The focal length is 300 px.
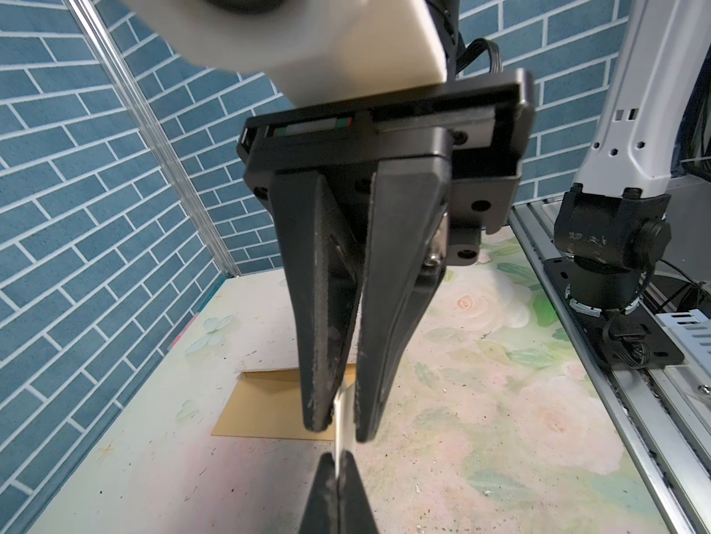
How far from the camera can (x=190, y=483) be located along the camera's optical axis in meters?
0.351

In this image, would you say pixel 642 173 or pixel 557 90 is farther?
pixel 557 90

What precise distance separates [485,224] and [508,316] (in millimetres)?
362

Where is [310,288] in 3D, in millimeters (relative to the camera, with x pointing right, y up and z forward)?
(-15, -7, 95)

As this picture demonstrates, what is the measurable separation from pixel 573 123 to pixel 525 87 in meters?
0.637

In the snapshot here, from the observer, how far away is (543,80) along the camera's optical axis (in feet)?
1.849

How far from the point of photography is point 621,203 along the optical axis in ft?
1.030

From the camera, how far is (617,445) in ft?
0.926

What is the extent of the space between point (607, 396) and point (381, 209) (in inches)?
14.58

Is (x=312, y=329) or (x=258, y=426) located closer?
(x=312, y=329)

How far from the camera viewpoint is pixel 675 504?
0.812 ft

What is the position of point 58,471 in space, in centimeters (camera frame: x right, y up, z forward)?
(-47.7, -30.4, 42.1)

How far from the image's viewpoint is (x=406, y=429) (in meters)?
0.341

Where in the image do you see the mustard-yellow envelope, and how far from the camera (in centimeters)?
[260,406], 42.2 centimeters

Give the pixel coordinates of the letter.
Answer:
[341,442]

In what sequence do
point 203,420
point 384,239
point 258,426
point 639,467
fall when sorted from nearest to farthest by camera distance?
1. point 384,239
2. point 639,467
3. point 258,426
4. point 203,420

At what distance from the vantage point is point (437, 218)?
89mm

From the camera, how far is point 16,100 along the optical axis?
463 mm

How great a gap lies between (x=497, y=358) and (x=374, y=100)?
0.370 meters
